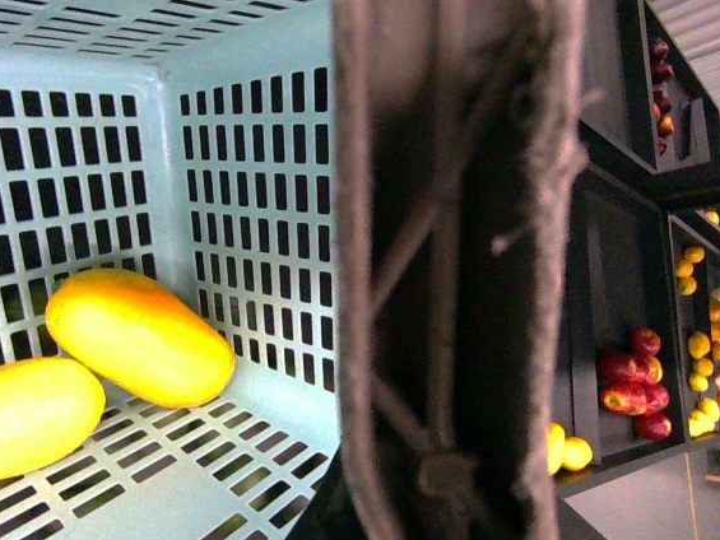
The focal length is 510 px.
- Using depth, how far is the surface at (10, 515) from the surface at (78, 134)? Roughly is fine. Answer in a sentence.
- I get 20 centimetres.
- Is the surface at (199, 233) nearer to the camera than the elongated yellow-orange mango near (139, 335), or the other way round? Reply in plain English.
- The elongated yellow-orange mango near (139, 335), by the look of it.
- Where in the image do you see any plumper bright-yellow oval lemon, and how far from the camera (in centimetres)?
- (21, 418), 24 centimetres
